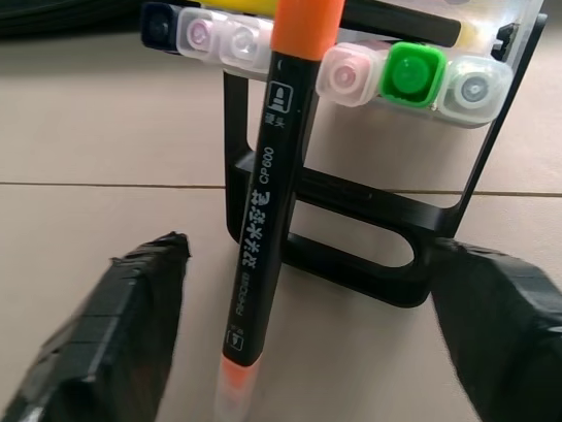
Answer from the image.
Operator: Which of the spot at pixel (51,143) and the orange-ended pen at (266,191) is at the front, depth-wise? Answer in a sentence.
Robot: Of the spot at pixel (51,143) and the orange-ended pen at (266,191), the camera is closer to the orange-ended pen at (266,191).
Operator: Which of these is closer to the viewer: the spot at pixel (385,200) or the spot at pixel (33,217)? Answer in a sentence.
Robot: Between the spot at pixel (385,200) and the spot at pixel (33,217), the one closer to the camera is the spot at pixel (385,200).
Operator: Depth-wise, which is further back, the spot at pixel (32,225) or the spot at pixel (213,58)? Answer in a sentence.
Robot: Of the spot at pixel (32,225) and the spot at pixel (213,58), the one with the larger depth is the spot at pixel (32,225).
